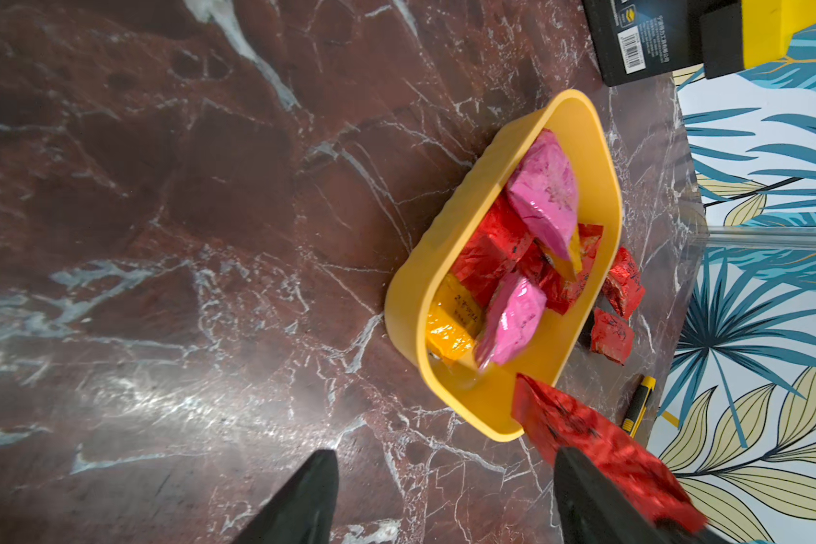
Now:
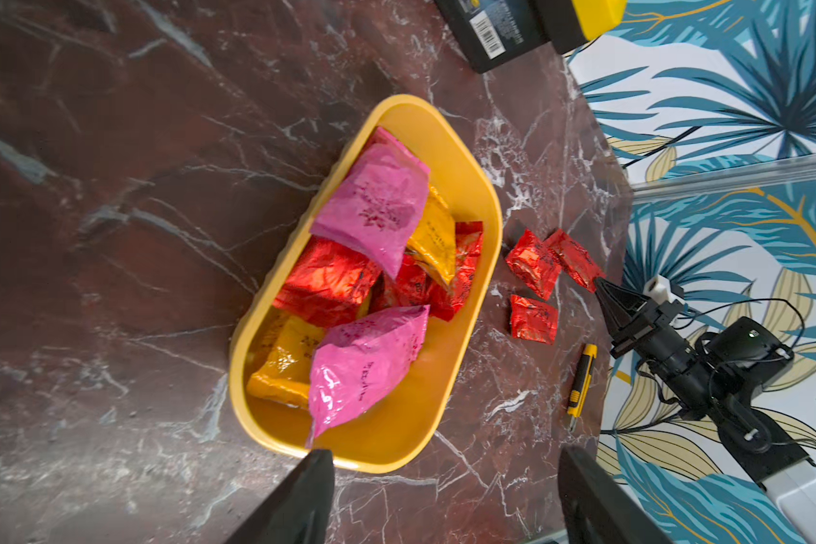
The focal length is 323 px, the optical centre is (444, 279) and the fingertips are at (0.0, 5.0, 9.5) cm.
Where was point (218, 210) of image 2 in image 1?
[397, 165]
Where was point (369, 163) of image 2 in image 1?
[547, 146]
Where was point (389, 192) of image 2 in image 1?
[558, 177]
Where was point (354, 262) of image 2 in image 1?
[511, 237]
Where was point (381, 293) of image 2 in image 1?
[510, 272]
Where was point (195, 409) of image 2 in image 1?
[348, 340]
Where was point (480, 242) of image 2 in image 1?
[597, 246]
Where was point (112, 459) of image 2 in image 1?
[287, 366]
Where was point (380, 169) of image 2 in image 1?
[553, 154]
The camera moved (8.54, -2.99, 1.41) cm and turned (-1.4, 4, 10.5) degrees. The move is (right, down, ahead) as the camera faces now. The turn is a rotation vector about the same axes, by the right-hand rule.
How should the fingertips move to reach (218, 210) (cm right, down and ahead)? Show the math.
Match in image 1: (397, 165)
Lens distortion: small
Corrected for the turn = (397, 165) rotated by (1.4, -4, -10.5) degrees = (352, 167)
Parallax in x = 352 - 218 = 134 px
Pixels from centre = 352 - 444 = -92 px
Depth = (focal length * move right - pixels from centre * move ahead) / parallax = (323 * 8.54 - (-92) * 1.41) / 134 = (2758.42 - (-129.72)) / 134 = 2888.14 / 134 = 21.6 cm
Right of the camera: about -15.2 cm
Down from the camera: about -4.3 cm
From the fingertips = (right, down, depth) - fingertips = (-15.2, -4.3, 21.6) - (0.0, 5.0, 9.5) = (-15.2, -9.3, 12.1) cm
Between the fingers? no
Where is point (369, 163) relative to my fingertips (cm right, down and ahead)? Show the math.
Match in image 1: (547, 146)
Lens distortion: small
Corrected for the turn = (547, 146) rotated by (1.4, -4, -10.5) degrees = (497, 125)
Parallax in x = 497 - 369 = 128 px
Pixels from centre = 497 - 444 = 53 px
Depth = (focal length * move right - pixels from centre * move ahead) / parallax = (323 * 8.54 - 53 * 1.41) / 128 = (2758.42 - 74.73) / 128 = 2683.69 / 128 = 21.0 cm
Right of the camera: about -4.9 cm
Down from the camera: about -7.0 cm
From the fingertips = (right, down, depth) - fingertips = (-4.9, -7.0, 21.0) - (0.0, 5.0, 9.5) = (-4.9, -12.0, 11.5) cm
Between the fingers? no
